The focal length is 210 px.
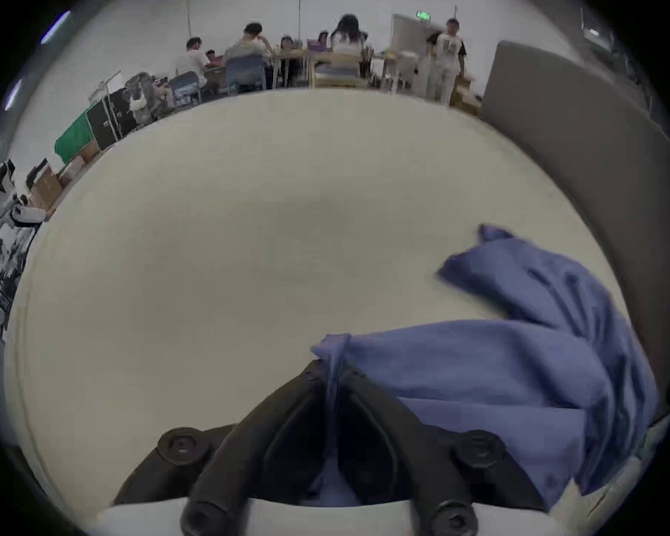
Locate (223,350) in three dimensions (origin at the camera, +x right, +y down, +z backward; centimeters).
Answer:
(-7.9, 5.7, -12.5)

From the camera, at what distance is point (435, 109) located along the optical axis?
0.620m

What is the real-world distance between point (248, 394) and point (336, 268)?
0.114 meters

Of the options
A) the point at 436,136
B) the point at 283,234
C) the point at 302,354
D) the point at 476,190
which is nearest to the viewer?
the point at 302,354

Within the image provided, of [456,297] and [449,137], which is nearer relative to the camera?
[456,297]

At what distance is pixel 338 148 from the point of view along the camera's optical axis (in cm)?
29.1

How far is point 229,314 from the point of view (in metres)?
0.141

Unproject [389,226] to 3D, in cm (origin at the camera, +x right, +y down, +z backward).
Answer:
(5.3, -4.1, -19.7)

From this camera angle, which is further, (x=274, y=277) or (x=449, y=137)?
(x=449, y=137)

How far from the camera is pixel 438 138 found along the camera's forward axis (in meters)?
0.376

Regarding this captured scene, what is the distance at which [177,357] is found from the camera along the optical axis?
0.117 metres

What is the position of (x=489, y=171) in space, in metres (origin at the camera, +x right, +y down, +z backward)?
(0.307, -0.193, -0.312)

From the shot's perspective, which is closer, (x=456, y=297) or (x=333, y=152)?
(x=456, y=297)

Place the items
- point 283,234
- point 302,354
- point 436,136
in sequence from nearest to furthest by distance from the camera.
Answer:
point 302,354 → point 283,234 → point 436,136

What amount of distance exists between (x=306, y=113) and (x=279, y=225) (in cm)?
41.3

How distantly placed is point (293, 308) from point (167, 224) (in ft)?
0.634

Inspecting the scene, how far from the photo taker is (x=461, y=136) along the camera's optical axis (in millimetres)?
427

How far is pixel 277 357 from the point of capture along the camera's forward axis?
0.415 feet

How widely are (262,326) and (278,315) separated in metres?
0.014

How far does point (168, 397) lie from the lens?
0.099 m

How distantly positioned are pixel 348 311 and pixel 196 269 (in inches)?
5.42

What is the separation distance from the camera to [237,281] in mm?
157

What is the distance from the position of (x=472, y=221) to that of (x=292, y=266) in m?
0.213
